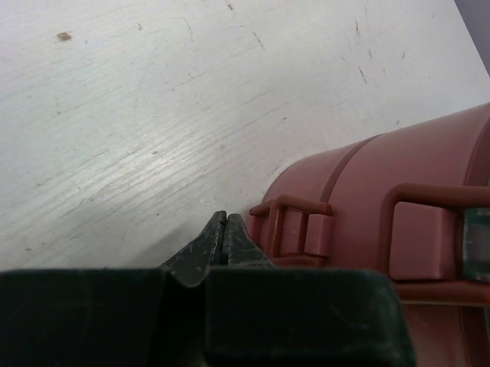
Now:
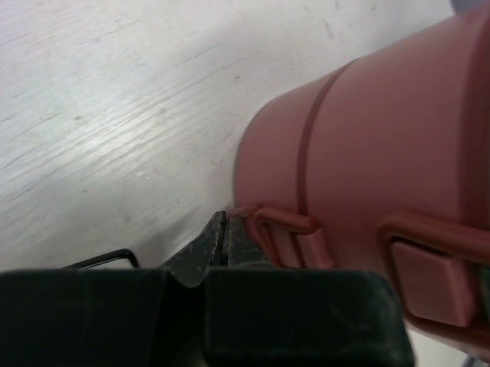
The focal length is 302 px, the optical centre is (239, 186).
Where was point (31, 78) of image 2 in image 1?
[122, 120]
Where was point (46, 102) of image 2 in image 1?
[132, 140]
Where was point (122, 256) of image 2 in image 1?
hidden
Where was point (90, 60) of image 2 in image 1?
[167, 105]
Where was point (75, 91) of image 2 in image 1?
[154, 130]
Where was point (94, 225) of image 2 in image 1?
[163, 244]
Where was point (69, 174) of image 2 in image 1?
[146, 199]
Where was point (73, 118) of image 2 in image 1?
[152, 153]
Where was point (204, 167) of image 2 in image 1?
[255, 196]
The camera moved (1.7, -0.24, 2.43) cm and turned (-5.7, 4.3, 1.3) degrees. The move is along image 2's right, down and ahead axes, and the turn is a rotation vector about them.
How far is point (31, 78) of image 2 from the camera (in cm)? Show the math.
Match in image 1: (122, 120)
Lens distortion: small
Corrected for the turn = (122, 120) rotated by (5.7, -4.3, -1.3) degrees = (89, 88)
Disparity in x = 89 - 31 = 58 px
Pixels from centre = 89 - 239 = -150 px
Depth = (focal length * move right - pixels from centre * move ahead) / disparity = (302 * 1.7 - (-150) * 2.43) / 58 = (513.4 - (-364.5)) / 58 = 877.9 / 58 = 15.1 cm
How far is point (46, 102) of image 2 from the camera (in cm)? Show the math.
Match in image 1: (132, 140)
Lens distortion: small
Corrected for the turn = (132, 140) rotated by (5.7, -4.3, -1.3) degrees = (102, 110)
Disparity in x = 102 - 46 = 56 px
Pixels from centre = 102 - 239 = -137 px
Depth = (focal length * move right - pixels from centre * move ahead) / disparity = (302 * 1.7 - (-137) * 2.43) / 56 = (513.4 - (-332.91)) / 56 = 846.31 / 56 = 15.1 cm
